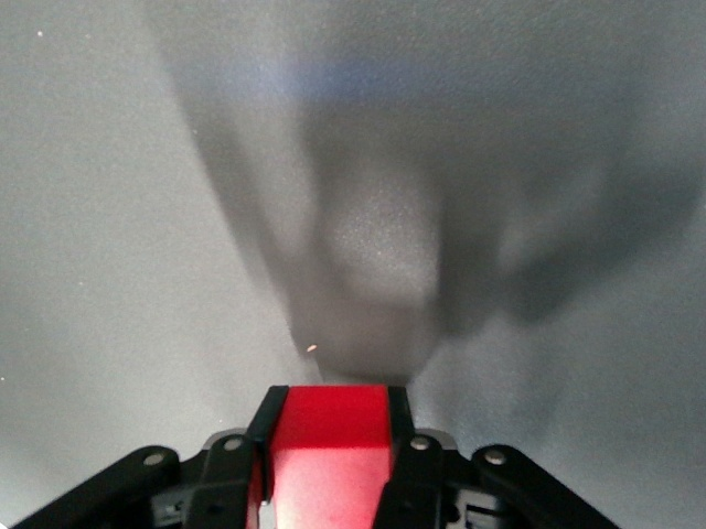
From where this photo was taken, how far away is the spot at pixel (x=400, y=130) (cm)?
10.9 cm
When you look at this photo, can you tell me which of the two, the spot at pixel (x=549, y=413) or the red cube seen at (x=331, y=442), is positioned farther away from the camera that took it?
the spot at pixel (x=549, y=413)
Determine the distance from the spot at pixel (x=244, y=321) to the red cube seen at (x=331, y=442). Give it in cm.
6.1 cm
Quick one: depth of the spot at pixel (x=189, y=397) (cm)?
19.6 cm
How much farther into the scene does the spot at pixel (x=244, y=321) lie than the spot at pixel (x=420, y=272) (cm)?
2.5 cm
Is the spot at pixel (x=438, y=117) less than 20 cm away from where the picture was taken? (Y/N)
Y
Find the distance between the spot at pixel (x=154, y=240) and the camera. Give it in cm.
14.4 cm
